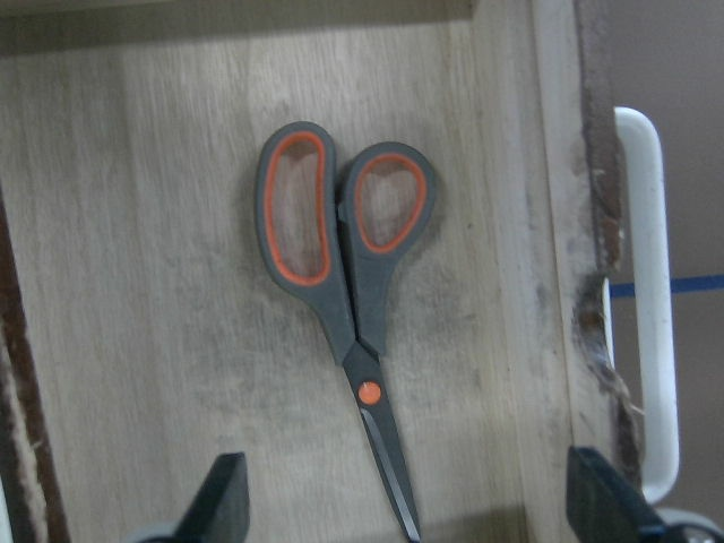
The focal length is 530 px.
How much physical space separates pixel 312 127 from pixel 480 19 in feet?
0.274

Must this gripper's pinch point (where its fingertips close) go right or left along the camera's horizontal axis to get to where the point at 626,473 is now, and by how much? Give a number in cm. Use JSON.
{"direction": "right", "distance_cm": 7.9}

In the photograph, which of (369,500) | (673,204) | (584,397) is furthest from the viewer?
(673,204)

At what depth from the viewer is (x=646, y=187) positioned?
21.9 cm

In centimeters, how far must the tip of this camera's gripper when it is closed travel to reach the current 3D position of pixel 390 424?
7.6

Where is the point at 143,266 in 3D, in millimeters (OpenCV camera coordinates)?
(-94, -3, 224)

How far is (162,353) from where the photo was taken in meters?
0.227

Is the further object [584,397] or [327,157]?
[327,157]

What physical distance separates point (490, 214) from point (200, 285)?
13.1cm

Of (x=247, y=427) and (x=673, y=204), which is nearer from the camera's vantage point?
(x=247, y=427)

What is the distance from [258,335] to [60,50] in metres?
0.142

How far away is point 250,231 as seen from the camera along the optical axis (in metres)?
0.227

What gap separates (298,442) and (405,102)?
158mm

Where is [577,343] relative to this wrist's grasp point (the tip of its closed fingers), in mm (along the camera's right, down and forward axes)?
(67, -32, 35)

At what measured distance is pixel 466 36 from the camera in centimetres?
22.8

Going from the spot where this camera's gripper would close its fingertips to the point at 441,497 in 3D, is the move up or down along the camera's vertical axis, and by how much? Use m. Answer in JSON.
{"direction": "down", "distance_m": 0.047}

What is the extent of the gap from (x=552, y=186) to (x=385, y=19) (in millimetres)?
101

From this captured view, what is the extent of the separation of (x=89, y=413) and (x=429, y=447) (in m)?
0.151

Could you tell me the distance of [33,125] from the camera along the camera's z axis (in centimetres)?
21.5

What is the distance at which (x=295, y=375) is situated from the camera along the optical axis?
23.4 centimetres

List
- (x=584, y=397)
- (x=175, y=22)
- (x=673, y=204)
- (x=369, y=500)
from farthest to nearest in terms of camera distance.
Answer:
(x=673, y=204) → (x=369, y=500) → (x=175, y=22) → (x=584, y=397)

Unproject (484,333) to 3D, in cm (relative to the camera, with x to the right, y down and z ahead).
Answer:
(5.6, 2.8, 24.1)

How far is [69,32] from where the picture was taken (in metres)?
0.213

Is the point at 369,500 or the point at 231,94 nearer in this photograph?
the point at 231,94

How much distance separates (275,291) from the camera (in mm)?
230

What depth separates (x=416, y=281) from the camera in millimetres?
236

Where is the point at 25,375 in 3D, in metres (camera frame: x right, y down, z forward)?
(-0.096, 0.029, 0.149)
